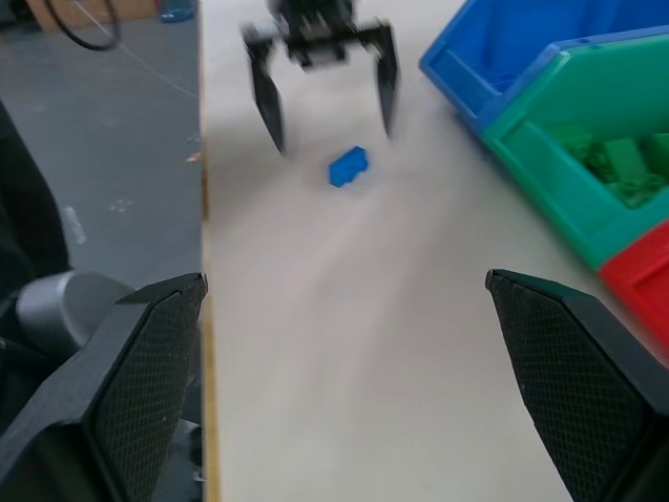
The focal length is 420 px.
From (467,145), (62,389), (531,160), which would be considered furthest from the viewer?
(467,145)

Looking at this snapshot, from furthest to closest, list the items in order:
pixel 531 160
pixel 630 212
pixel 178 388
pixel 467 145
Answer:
pixel 467 145 > pixel 531 160 > pixel 630 212 > pixel 178 388

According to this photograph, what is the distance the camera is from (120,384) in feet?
0.199

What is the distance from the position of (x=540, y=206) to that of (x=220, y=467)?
8.26 inches

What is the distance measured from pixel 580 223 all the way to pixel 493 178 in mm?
80

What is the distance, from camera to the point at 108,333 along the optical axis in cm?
6.7

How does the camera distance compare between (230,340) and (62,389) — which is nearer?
(62,389)

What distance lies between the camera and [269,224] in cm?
27.0

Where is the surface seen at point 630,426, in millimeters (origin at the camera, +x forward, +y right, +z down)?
(59, 42, 25)

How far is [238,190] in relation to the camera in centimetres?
29.4

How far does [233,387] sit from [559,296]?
0.159 m

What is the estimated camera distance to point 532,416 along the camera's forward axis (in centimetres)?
8.3

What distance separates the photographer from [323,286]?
0.762 feet

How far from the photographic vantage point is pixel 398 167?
0.979 ft

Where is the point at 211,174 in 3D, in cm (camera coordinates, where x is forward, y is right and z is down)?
(30.6, -9.1, -5.6)

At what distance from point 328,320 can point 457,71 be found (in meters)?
0.215

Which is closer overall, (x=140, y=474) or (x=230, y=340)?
(x=140, y=474)

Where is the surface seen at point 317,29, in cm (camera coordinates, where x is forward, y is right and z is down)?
(29.5, -1.2, -15.8)

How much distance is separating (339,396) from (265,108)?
20.7cm

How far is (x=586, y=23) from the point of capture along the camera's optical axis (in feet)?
1.111

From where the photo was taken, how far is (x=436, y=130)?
32.2cm

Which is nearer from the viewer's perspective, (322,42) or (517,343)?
(517,343)

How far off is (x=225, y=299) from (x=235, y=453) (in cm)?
8.3
